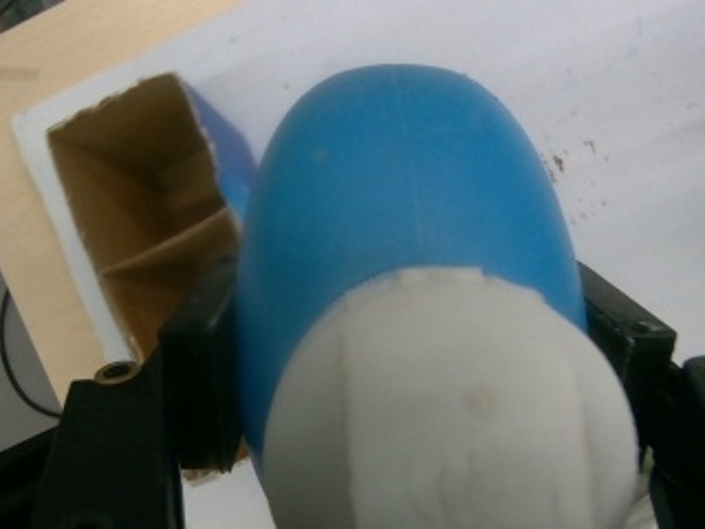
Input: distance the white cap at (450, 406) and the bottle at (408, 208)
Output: 3.1 centimetres
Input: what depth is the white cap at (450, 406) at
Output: 5.4 centimetres
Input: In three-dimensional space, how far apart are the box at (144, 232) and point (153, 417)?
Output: 36.5 centimetres
